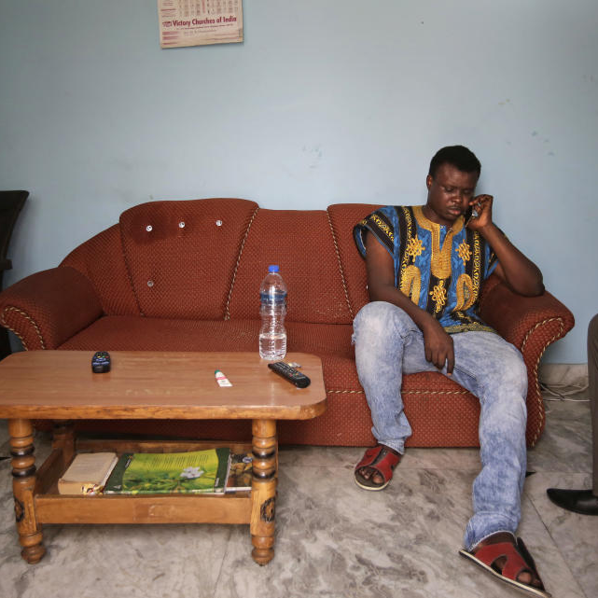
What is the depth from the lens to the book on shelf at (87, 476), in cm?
155.8
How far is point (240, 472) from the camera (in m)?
1.577
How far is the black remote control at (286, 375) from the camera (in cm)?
148.9
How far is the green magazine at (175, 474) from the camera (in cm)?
156.7
